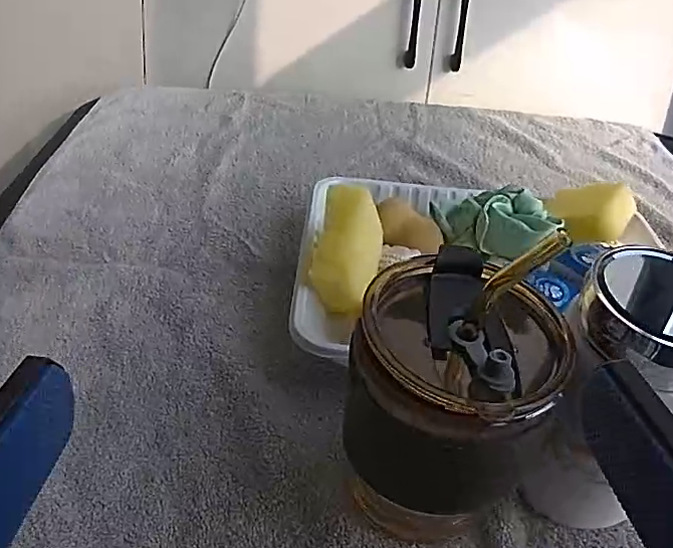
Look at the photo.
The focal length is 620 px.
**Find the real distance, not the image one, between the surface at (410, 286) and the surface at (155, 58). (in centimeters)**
63.9 centimeters

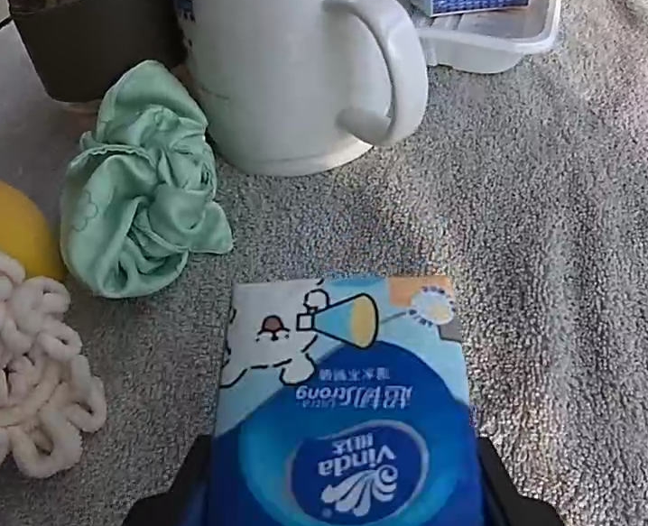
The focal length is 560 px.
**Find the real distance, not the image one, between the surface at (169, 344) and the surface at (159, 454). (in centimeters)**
4.2 centimeters

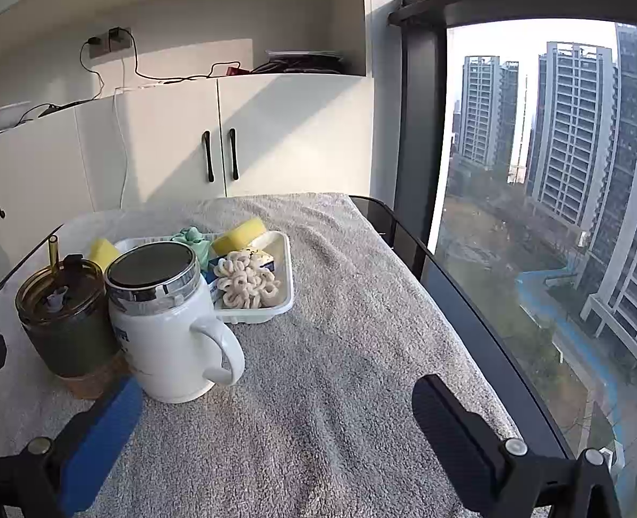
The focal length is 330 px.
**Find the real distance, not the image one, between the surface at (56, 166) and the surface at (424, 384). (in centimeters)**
96.6 centimeters

